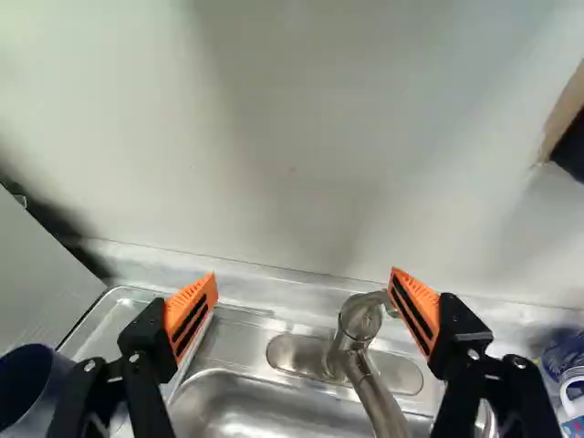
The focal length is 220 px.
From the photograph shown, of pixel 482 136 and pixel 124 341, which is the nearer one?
pixel 124 341

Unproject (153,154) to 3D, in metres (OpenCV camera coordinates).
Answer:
(-0.186, -0.093, 0.276)

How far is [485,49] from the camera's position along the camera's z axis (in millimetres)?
156

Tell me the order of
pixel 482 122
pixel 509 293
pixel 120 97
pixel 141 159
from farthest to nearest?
pixel 509 293 → pixel 141 159 → pixel 120 97 → pixel 482 122

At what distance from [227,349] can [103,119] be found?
0.385m

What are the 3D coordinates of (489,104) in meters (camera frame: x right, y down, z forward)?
(0.160, -0.104, 0.179)

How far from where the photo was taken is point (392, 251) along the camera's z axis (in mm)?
319

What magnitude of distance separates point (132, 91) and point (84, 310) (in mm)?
410

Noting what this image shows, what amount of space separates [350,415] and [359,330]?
0.825 feet

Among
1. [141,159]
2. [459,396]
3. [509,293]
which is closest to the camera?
[459,396]

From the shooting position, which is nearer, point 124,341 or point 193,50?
point 124,341

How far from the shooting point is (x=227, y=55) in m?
0.189

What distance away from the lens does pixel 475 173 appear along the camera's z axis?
0.726ft

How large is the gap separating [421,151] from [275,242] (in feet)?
0.763

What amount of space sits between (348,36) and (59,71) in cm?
30.0

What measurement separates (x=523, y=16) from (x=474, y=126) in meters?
0.077

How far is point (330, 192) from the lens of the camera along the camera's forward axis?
0.268 metres

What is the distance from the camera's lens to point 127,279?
466mm

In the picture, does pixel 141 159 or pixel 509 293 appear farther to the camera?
pixel 509 293

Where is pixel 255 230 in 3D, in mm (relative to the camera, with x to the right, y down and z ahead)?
(-69, 4, 341)

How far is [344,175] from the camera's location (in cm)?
24.9

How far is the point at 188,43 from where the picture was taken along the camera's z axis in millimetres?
187

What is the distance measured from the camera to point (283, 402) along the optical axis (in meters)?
0.399
